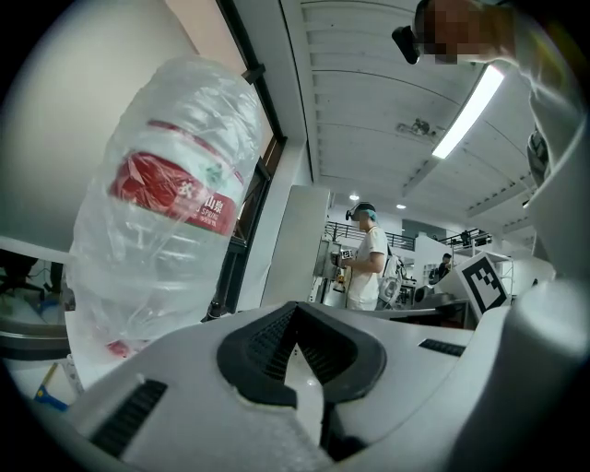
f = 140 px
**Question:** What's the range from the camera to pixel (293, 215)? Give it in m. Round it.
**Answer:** 1.4 meters.

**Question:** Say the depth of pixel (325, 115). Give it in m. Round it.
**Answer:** 1.6 meters.

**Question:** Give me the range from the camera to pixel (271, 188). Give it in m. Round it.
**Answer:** 1.5 meters.

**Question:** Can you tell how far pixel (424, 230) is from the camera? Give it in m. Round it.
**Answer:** 2.8 meters.

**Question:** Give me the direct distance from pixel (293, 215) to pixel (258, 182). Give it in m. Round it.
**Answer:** 0.6 meters.

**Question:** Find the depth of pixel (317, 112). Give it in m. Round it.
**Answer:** 1.5 meters.

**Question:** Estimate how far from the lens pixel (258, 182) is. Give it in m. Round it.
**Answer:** 1.5 meters.

